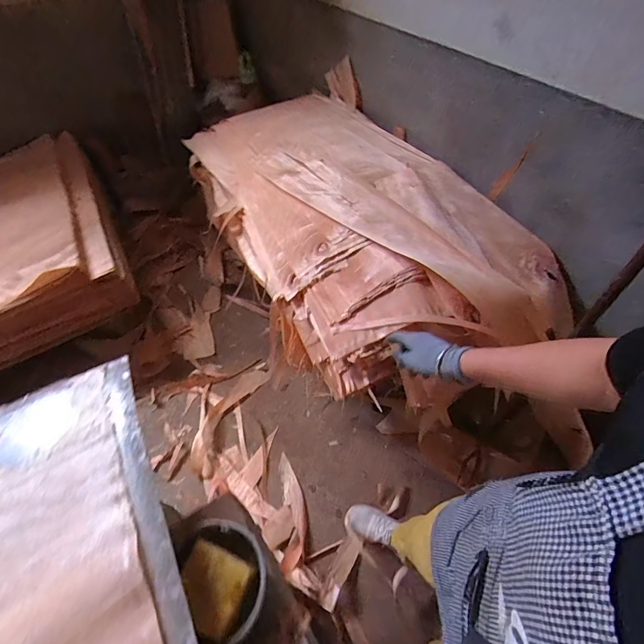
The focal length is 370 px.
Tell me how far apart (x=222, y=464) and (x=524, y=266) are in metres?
1.21

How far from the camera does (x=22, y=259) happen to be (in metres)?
1.55

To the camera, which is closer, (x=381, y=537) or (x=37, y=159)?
(x=381, y=537)

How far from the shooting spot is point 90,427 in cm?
67.0

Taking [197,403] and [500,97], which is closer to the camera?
[500,97]

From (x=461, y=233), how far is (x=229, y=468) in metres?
1.14

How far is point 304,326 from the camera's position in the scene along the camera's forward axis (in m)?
1.02

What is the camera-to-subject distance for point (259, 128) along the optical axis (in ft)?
4.39

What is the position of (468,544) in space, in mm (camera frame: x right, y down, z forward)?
(210, 318, 532)

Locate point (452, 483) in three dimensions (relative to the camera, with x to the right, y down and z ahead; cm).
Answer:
(45.5, 56.4, 129.9)

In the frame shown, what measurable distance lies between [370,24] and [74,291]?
1.45m

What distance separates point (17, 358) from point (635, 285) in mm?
2017

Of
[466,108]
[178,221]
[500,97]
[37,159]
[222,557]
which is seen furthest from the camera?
[178,221]

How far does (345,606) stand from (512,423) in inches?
29.37

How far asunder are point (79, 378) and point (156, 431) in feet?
2.72

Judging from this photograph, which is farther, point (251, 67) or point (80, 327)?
point (251, 67)

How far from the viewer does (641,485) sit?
19.7 cm

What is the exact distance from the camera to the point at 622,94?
70.2cm

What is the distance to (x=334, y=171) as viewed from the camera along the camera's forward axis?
1124mm

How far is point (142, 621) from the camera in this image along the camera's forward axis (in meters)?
0.49

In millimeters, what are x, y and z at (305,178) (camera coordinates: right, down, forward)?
(-52, -456, 1181)

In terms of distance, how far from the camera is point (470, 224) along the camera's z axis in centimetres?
104.0

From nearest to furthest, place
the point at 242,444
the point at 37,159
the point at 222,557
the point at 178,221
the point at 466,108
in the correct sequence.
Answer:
the point at 222,557 < the point at 466,108 < the point at 242,444 < the point at 37,159 < the point at 178,221
